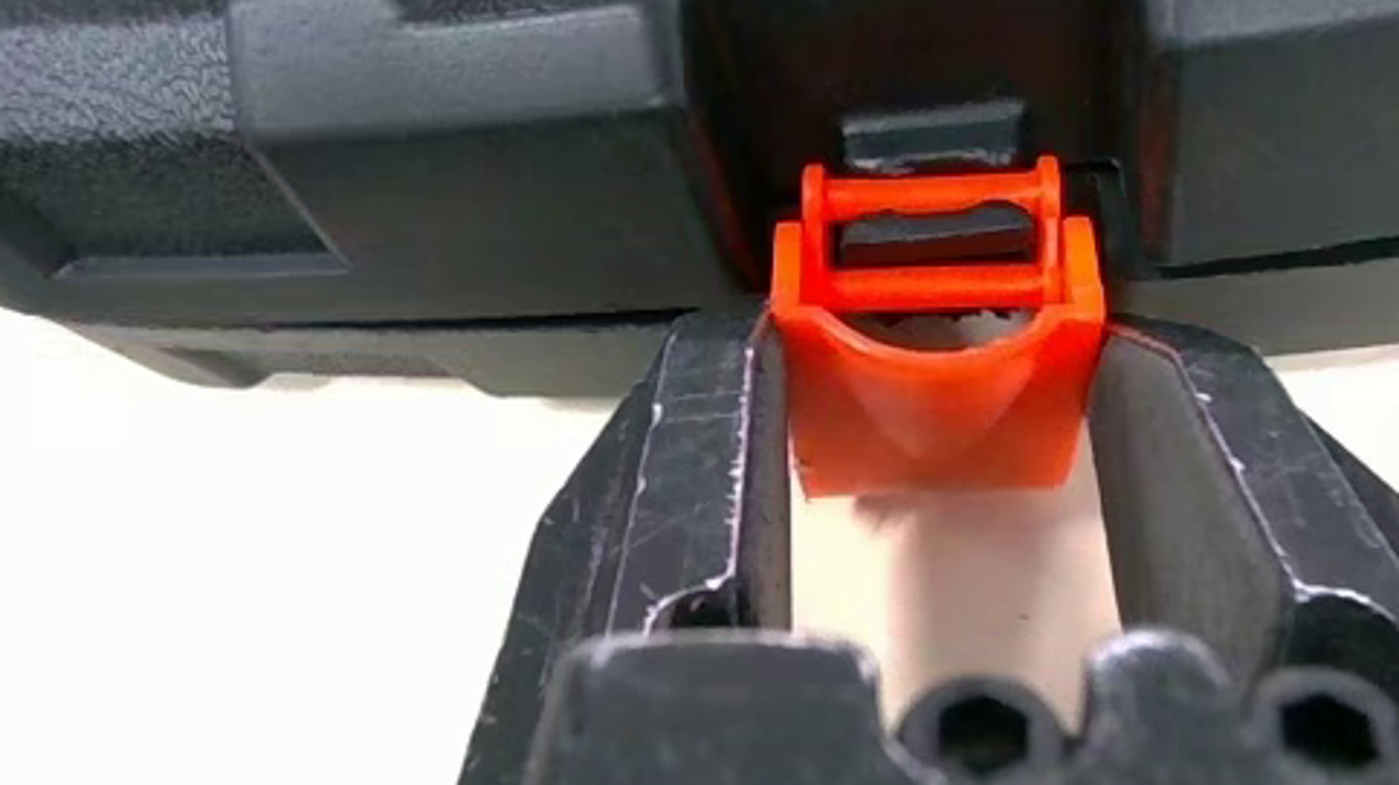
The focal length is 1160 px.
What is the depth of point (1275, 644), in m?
0.06
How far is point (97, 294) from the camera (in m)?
0.12
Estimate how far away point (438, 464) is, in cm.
14.2
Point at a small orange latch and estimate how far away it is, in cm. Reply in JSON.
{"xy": [980, 415], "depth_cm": 10.4}
